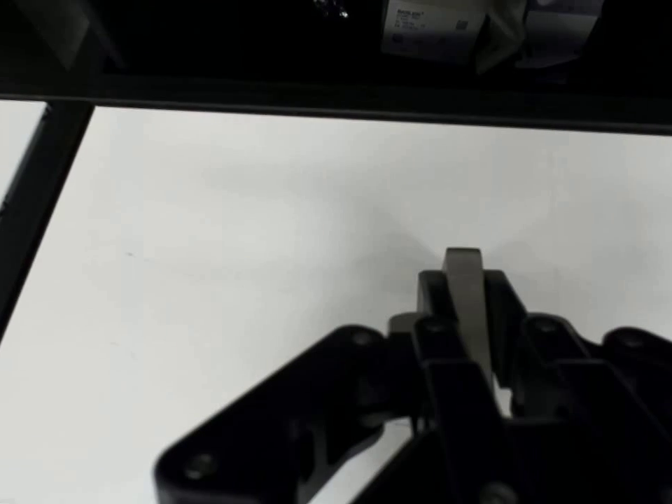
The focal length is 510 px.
Along the camera's viewing axis, the surface at (x=153, y=117) is ten inches out.
The depth of the surface at (x=563, y=62) is twenty-one inches.
Looking through the camera, the surface at (x=439, y=332) is about five inches away.
Looking through the camera, the surface at (x=427, y=178) is about nine inches away.
From the surface at (x=110, y=77) to the surface at (x=563, y=62) it is eighteen inches.
The direct distance between the surface at (x=427, y=178) and the surface at (x=153, y=117) works out to five inches.
The additional distance from the camera to the surface at (x=110, y=77), beyond the surface at (x=97, y=427), is three inches.
The distance from the surface at (x=439, y=332) to the surface at (x=194, y=407) is four inches.
